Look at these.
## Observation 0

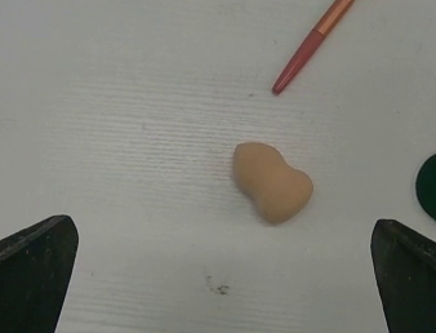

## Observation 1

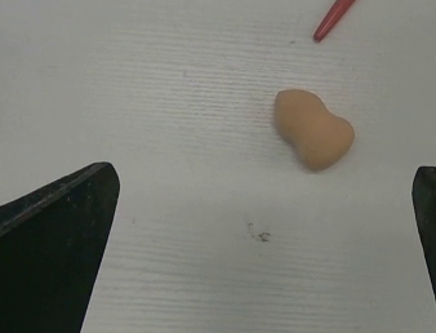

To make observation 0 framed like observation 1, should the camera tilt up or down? down
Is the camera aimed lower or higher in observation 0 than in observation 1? higher
